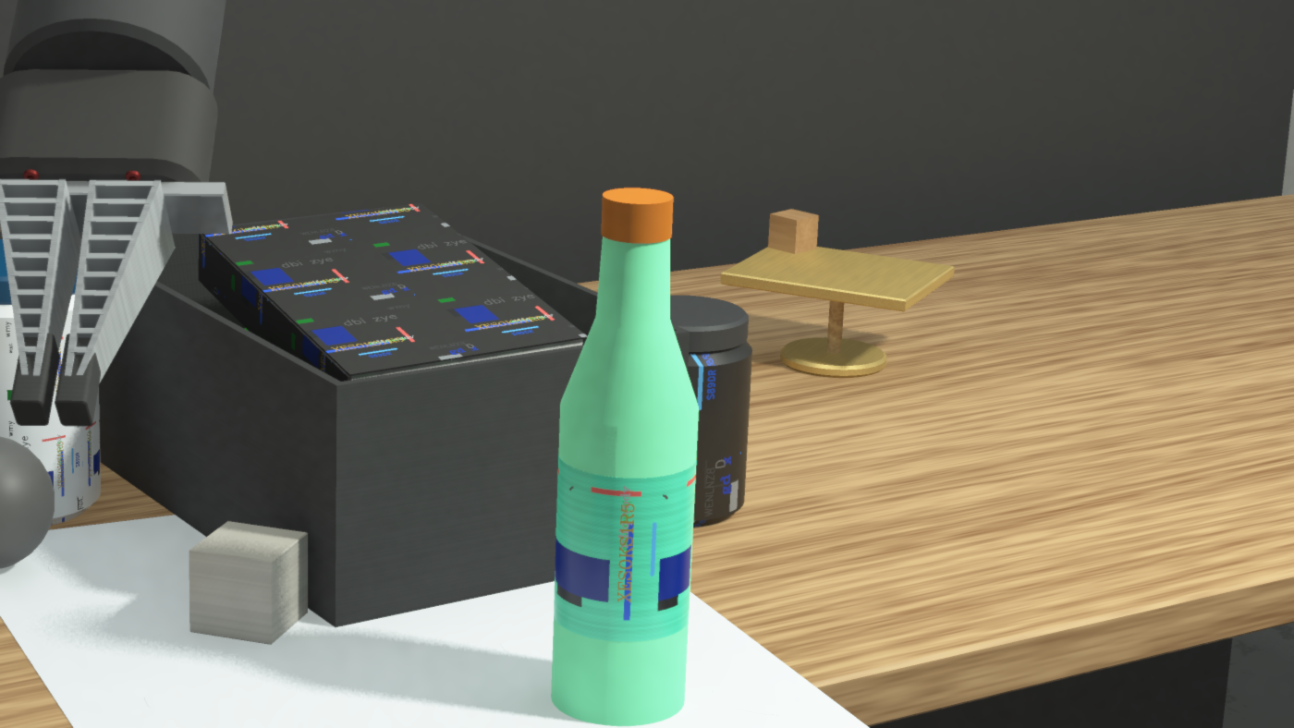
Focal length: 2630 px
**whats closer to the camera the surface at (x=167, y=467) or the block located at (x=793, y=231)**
The surface at (x=167, y=467), I think.

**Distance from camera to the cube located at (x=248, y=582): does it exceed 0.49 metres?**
yep

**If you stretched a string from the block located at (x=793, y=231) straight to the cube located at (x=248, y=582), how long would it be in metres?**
Roughly 0.60 metres in a straight line.

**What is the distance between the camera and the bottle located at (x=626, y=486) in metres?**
Around 1.12 metres.

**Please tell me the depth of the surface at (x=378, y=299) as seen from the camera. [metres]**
1.34 metres, roughly.

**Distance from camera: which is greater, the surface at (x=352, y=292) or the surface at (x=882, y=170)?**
That's the surface at (x=882, y=170).

